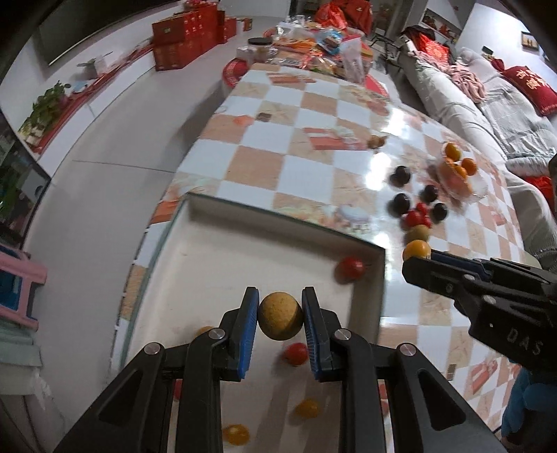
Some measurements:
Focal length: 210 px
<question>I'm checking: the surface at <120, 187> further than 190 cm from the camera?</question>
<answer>No.</answer>
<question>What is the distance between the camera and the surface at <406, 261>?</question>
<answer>About 12.4 cm.</answer>
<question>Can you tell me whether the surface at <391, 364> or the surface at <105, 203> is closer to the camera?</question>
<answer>The surface at <391, 364>.</answer>
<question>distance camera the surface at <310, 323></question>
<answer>About 9.0 cm.</answer>
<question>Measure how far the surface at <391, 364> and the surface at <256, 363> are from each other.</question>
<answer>About 14.3 cm.</answer>
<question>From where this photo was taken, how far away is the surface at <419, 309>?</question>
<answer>About 21.2 cm.</answer>
